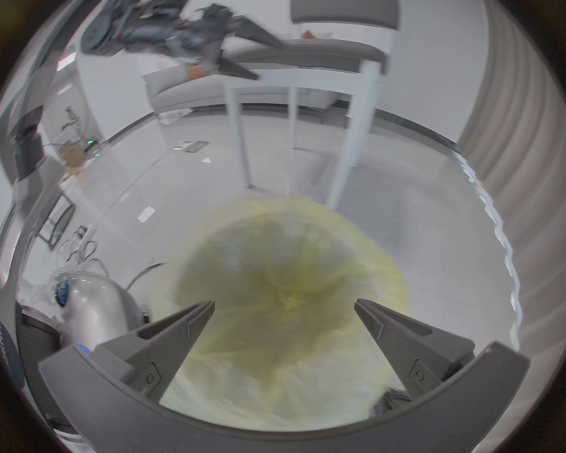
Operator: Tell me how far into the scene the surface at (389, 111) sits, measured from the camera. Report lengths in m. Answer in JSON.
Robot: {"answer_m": 1.163}
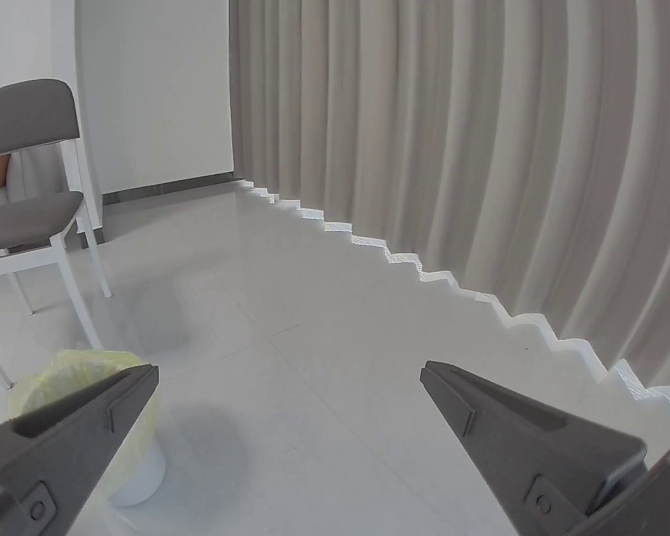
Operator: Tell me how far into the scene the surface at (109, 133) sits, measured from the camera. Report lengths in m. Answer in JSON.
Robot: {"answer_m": 1.477}
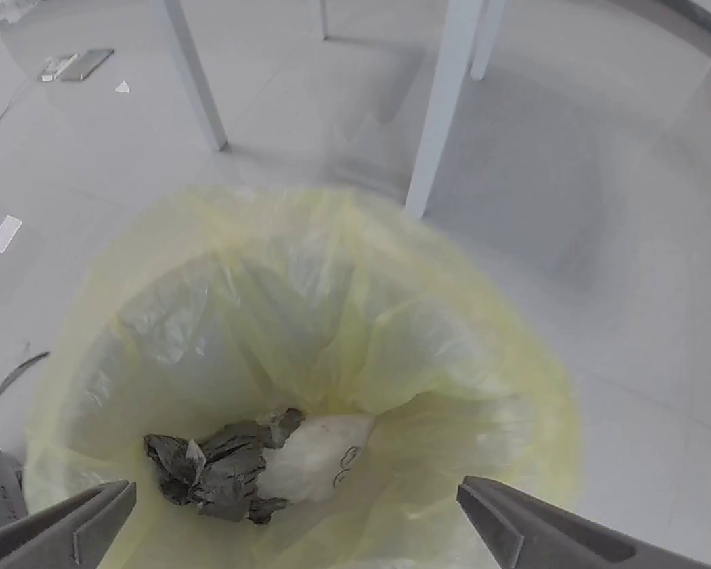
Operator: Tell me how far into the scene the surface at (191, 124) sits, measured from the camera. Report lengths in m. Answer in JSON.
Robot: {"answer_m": 0.561}
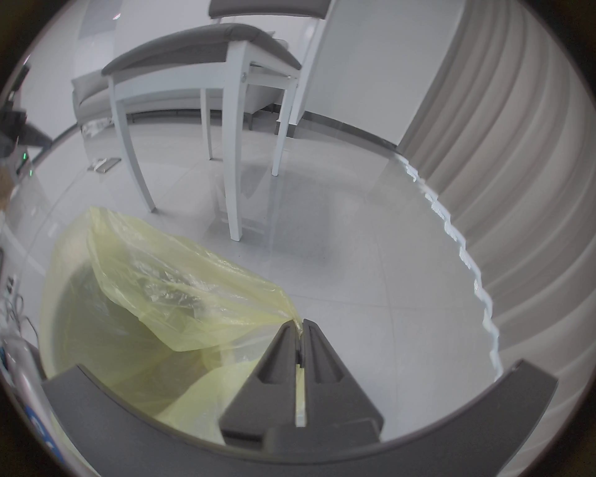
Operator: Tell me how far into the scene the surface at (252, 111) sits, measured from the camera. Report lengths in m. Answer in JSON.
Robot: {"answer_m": 0.859}
